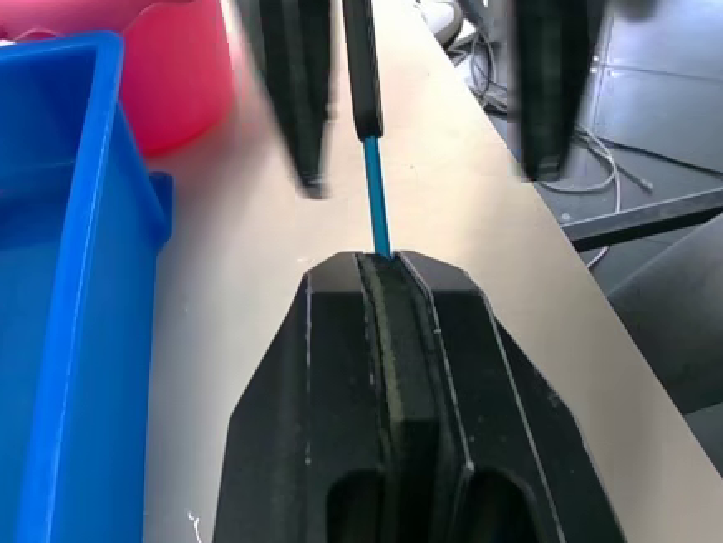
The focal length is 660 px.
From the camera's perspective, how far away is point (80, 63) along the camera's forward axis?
0.24m

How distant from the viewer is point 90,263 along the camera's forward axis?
0.573ft

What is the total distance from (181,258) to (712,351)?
0.32 meters

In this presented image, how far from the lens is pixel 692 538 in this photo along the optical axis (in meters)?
0.19

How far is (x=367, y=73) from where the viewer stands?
0.12 m

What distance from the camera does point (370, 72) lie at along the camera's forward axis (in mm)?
117

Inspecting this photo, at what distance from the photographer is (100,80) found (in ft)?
0.73

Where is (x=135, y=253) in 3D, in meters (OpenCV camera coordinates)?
(-0.080, -0.006, 0.230)

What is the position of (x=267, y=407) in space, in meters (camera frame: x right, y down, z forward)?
(-0.009, 0.013, 0.063)

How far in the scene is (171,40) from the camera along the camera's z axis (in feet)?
0.88

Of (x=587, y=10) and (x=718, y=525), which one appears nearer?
(x=587, y=10)

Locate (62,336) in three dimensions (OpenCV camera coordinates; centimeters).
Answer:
(-7.3, 1.6, 15.7)

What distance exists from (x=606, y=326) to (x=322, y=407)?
0.649 feet

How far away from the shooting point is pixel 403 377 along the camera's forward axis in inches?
2.51

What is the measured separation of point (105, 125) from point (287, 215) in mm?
92

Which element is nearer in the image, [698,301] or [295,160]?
[295,160]

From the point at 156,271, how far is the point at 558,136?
0.19 m

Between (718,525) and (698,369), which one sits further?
(698,369)

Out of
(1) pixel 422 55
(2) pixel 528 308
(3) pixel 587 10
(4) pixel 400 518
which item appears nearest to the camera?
(4) pixel 400 518

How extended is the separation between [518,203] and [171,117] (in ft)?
0.51

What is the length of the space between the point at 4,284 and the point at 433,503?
0.771ft

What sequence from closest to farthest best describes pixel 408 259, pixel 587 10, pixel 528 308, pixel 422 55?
pixel 408 259, pixel 587 10, pixel 528 308, pixel 422 55

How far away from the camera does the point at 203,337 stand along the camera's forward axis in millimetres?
244
